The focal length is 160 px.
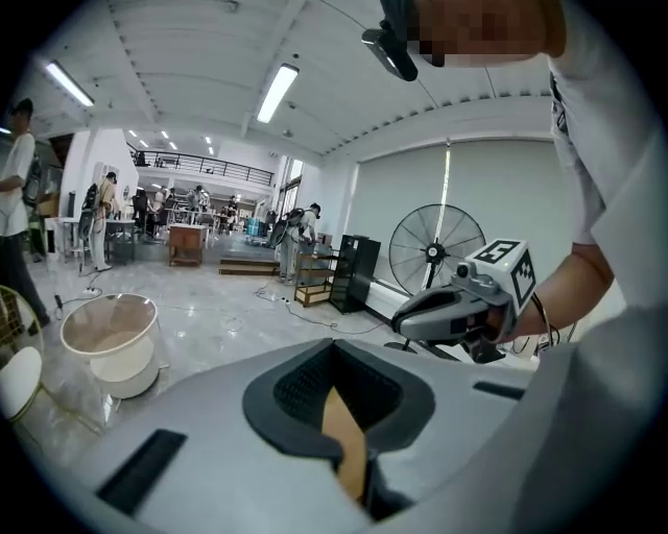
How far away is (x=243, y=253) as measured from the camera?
3.432 m

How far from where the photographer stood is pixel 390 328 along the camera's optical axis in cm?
193.3

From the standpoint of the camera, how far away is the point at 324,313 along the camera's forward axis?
202.3 centimetres

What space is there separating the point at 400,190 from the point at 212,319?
2.911m

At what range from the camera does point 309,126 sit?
2362 mm

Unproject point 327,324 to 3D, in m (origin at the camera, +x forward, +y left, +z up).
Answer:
(1.766, 0.051, -0.750)

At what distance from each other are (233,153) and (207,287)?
4.323 metres

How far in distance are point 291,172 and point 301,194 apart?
1038mm

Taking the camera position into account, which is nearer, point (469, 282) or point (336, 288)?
point (469, 282)

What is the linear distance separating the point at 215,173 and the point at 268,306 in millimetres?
4668

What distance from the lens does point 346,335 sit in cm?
161.7

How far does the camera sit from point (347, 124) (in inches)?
85.62

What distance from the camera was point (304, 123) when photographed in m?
2.277

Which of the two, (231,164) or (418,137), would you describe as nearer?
(418,137)

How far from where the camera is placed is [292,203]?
15.487 feet

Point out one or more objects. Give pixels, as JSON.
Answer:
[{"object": "white tub", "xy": [110, 339]}]

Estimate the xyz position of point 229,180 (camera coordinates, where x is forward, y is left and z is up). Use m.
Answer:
(4.072, 3.168, 2.482)

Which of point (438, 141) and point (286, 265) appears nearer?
point (438, 141)
